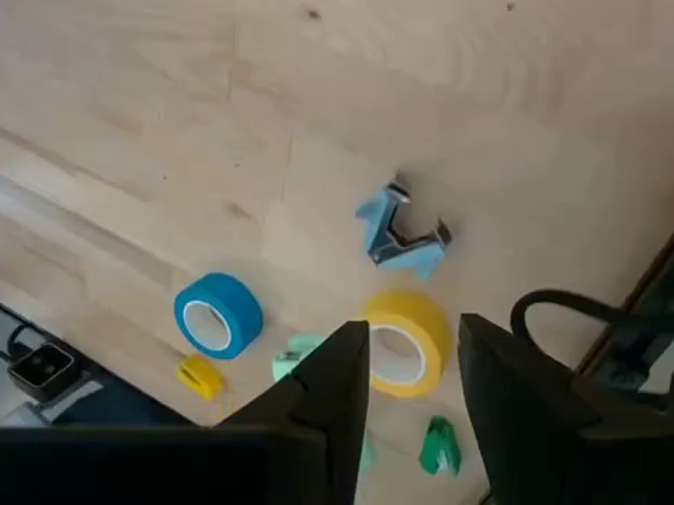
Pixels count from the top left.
Prompt: The yellow tape stays where it is. Does the remover need to move up or down in the image to get there?
Response: Down.

Prompt: Does 10 inches of forward motion overshoot the remover, in terms of where the gripper's fingertips end up? Reply YES or NO.
Response: YES.

